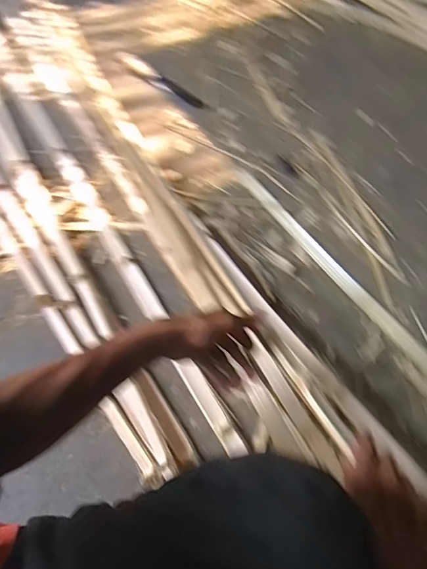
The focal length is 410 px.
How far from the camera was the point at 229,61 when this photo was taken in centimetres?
108.8

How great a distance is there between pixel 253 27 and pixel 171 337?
3.609 feet

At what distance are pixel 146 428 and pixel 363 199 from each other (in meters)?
0.59

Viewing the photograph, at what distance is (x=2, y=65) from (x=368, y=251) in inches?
40.98

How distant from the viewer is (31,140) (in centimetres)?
103.1

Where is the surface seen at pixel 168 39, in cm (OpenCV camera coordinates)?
(-12.5, -68.0, 115.1)

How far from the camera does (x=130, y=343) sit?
384 millimetres

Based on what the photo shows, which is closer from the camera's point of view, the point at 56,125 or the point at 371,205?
the point at 371,205

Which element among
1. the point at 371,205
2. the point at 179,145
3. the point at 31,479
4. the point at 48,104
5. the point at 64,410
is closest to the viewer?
the point at 64,410

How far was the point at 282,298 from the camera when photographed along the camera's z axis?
2.364ft

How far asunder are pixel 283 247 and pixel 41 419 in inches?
21.60

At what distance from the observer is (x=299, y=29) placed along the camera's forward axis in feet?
3.76

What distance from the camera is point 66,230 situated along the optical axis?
0.82 meters

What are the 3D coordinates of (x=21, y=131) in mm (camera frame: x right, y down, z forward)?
(-476, -380, 1027)

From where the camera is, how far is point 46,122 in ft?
3.43

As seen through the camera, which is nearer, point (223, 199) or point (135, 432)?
point (135, 432)

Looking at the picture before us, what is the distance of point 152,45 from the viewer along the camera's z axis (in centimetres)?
114.2

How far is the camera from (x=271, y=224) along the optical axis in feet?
2.66

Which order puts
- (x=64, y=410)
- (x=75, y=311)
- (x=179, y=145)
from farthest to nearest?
(x=179, y=145) > (x=75, y=311) > (x=64, y=410)

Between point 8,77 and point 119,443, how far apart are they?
0.98m

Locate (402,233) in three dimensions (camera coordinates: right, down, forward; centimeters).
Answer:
(35.5, -9.6, 78.0)

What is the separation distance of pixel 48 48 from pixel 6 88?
0.615ft
